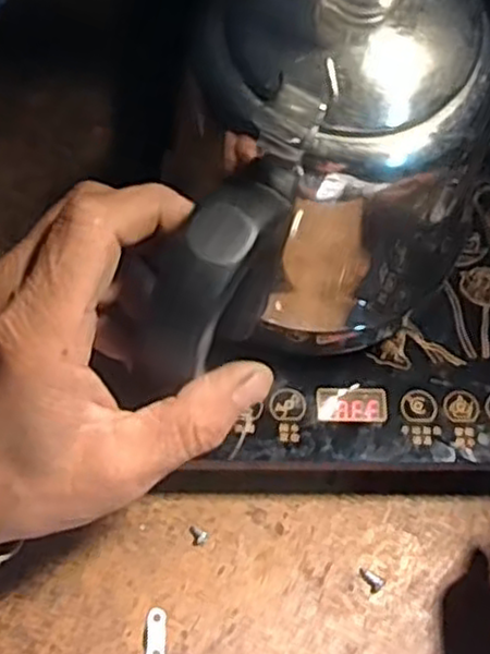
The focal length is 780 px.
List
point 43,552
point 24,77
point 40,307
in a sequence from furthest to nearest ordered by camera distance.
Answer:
point 24,77, point 43,552, point 40,307

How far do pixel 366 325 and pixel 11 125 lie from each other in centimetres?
23.9

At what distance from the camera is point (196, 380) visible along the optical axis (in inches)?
10.15

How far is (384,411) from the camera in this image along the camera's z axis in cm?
35.2

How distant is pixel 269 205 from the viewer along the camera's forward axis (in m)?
0.254

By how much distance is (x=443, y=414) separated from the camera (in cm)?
35.2

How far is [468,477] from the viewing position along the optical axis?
1.253 ft

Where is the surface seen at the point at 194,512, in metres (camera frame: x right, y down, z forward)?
(-0.024, 0.090, 0.369)

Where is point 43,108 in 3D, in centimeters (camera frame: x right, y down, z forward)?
(-11.7, -12.6, 46.4)

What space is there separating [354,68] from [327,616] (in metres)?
0.240

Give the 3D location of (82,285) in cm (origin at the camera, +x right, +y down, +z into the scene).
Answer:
(-5.0, -1.3, 24.0)

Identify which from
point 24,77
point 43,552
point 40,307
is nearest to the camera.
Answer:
point 40,307

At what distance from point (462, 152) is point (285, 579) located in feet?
0.674

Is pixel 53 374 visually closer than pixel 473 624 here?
Yes

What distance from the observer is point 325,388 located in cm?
35.5

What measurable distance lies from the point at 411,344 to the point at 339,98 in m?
0.153

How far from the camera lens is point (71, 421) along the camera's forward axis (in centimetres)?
24.9

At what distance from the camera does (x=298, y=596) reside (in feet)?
1.166

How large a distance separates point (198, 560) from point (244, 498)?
0.037m

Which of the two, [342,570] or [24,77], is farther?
[24,77]

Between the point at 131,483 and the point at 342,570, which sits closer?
the point at 131,483

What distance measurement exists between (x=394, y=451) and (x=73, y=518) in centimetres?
15.0

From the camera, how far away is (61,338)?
0.780ft
